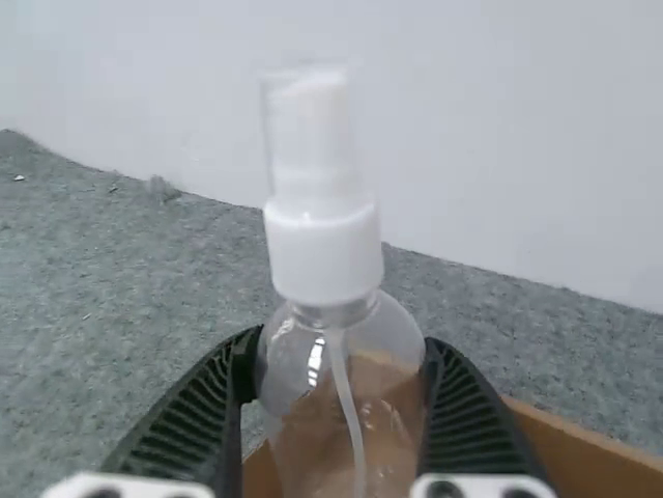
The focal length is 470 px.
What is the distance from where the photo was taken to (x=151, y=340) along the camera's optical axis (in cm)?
35.8

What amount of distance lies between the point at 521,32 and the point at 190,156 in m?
0.35

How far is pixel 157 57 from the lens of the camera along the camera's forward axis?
0.46 metres

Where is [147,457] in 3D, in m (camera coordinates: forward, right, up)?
(0.083, -0.034, -0.036)

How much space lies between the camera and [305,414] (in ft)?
0.36

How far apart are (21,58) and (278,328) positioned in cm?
62.7

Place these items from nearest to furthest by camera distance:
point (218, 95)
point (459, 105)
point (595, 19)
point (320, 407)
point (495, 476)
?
point (495, 476) < point (320, 407) < point (595, 19) < point (459, 105) < point (218, 95)

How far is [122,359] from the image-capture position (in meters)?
0.34

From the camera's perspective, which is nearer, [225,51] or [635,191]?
[635,191]

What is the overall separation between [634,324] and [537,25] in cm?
22.4

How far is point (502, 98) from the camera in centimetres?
33.2

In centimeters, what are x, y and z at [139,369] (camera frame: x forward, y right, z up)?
(33.3, -14.3, -8.5)

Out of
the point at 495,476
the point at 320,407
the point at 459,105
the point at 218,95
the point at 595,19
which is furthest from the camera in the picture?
the point at 218,95

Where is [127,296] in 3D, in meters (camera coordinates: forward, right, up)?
(0.402, -0.183, -0.040)

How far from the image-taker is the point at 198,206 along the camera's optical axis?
1.714 feet

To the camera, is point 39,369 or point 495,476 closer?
point 495,476

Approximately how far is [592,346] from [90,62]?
21.84 inches

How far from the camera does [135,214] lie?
1.681ft

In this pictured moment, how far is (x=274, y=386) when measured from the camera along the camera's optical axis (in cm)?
11.1

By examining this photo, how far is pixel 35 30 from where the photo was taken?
1.717 ft

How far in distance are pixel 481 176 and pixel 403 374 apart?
11.62 inches

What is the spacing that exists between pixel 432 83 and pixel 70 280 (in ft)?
1.15

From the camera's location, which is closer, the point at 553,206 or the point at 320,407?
the point at 320,407
